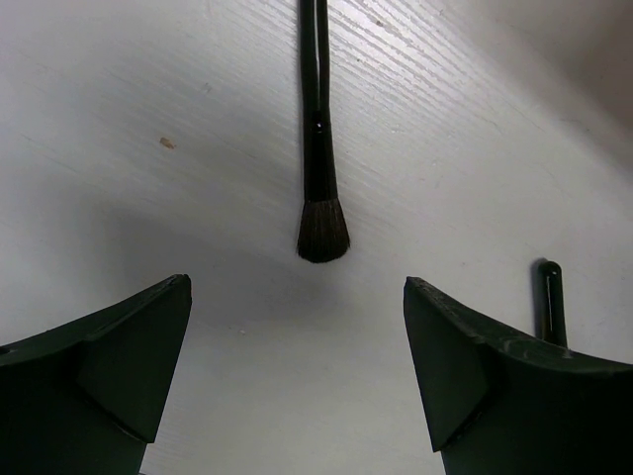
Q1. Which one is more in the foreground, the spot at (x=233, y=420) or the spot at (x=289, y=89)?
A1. spot at (x=289, y=89)

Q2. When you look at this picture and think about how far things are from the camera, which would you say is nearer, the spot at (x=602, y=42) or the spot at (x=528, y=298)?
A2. spot at (x=602, y=42)

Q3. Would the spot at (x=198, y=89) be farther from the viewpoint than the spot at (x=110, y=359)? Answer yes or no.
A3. Yes

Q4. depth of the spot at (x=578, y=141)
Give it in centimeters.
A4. 18.1

